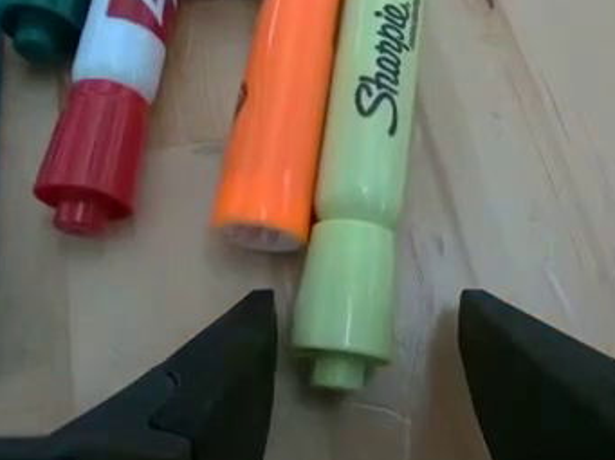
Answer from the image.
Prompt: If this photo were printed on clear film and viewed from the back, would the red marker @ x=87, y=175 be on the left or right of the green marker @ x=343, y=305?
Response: right

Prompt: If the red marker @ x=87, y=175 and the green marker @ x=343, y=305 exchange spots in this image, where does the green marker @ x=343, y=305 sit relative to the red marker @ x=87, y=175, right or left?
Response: left

